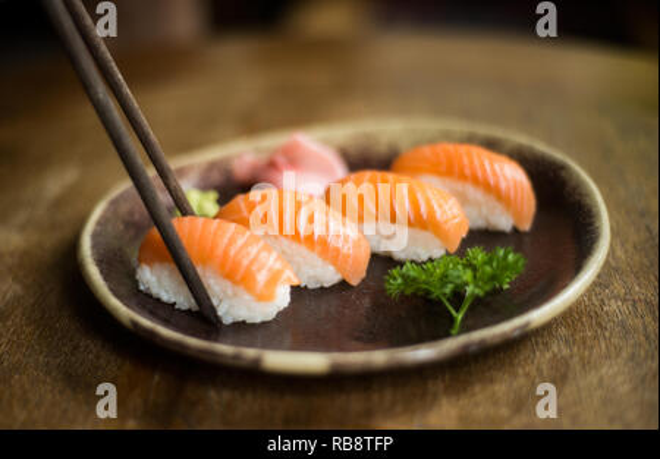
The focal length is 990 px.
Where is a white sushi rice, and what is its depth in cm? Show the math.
Location: (217, 291)
Edges: (137, 276), (283, 308)
Apparent span = √((283 − 137)² + (308 − 276)²) = 149 px
Physical span ≈ 6.4 cm
Distance = focal length × physical span ÷ apparent span = 990 × 6.4 ÷ 149 = 42.5 cm
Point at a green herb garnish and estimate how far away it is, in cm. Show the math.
Location: (456, 277)
Edges: (386, 289), (524, 267)
Apparent span = √((524 − 386)² + (289 − 267)²) = 140 px
Physical span ≈ 5.8 cm
Distance = focal length × physical span ÷ apparent span = 990 × 5.8 ÷ 140 = 41.0 cm
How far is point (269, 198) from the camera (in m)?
0.456
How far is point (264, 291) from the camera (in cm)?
41.2
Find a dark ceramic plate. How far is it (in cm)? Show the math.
Location: (365, 304)
Edges: (93, 286), (607, 242)
Apparent span = √((607 − 93)² + (286 − 242)²) = 516 px
Physical span ≈ 22.0 cm
Distance = focal length × physical span ÷ apparent span = 990 × 22.0 ÷ 516 = 42.2 cm
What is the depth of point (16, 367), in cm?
40.5
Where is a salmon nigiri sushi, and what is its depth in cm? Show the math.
Location: (219, 270)
Edges: (140, 251), (297, 283)
Apparent span = √((297 − 140)² + (283 − 251)²) = 160 px
Physical span ≈ 6.8 cm
Distance = focal length × physical span ÷ apparent span = 990 × 6.8 ÷ 160 = 42.1 cm
